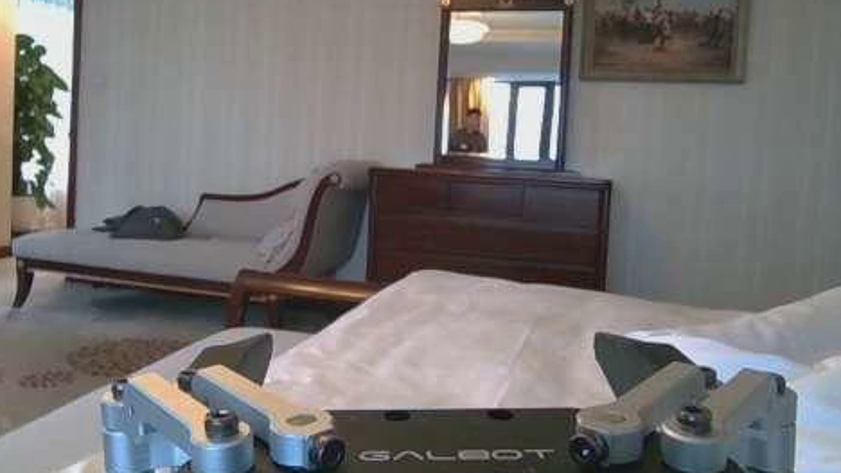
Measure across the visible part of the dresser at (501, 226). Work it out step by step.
Physical size ≈ 110.1 cm
Edge pixels: (370, 223), (607, 230)
Size in pixels = sqrt((607 - 370)^2 + (230 - 223)^2) = 237 px
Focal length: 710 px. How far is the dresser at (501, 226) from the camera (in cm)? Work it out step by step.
Distance = focal length * physical size / size in pixels = 710 * 110.1 / 237 = 329.8 cm
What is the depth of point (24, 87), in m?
5.221
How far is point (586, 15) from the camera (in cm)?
355.5
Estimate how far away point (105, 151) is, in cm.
427.7
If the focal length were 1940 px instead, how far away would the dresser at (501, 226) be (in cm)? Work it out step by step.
Distance = focal length * physical size / size in pixels = 1940 * 110.1 / 237 = 901.2 cm
